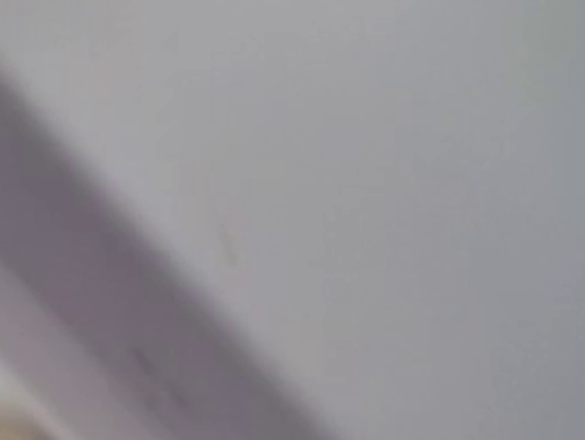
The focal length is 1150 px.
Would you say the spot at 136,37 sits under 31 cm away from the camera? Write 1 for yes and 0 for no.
1
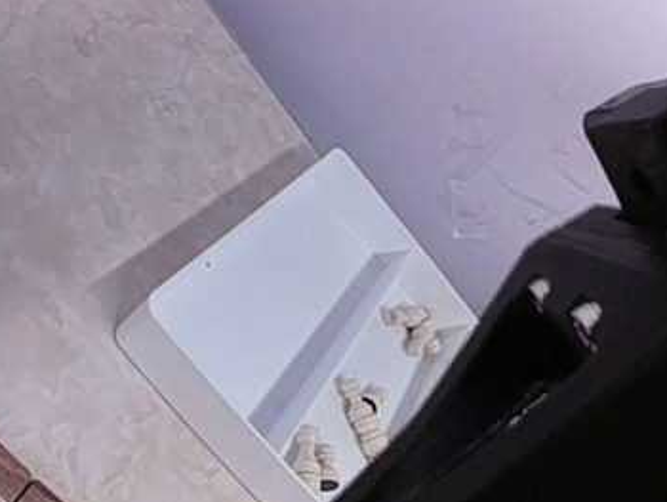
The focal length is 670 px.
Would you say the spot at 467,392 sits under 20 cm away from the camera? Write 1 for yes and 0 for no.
1
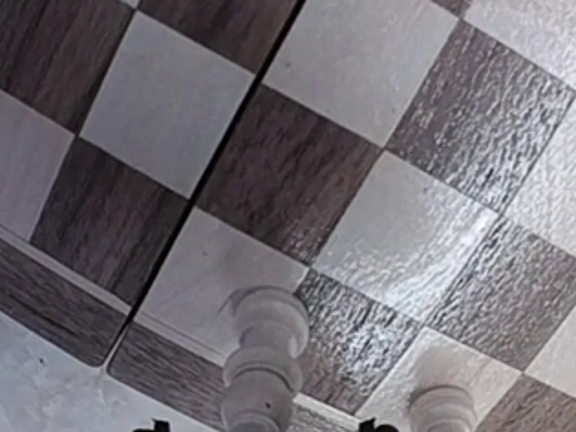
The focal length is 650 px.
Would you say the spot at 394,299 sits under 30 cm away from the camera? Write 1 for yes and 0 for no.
1
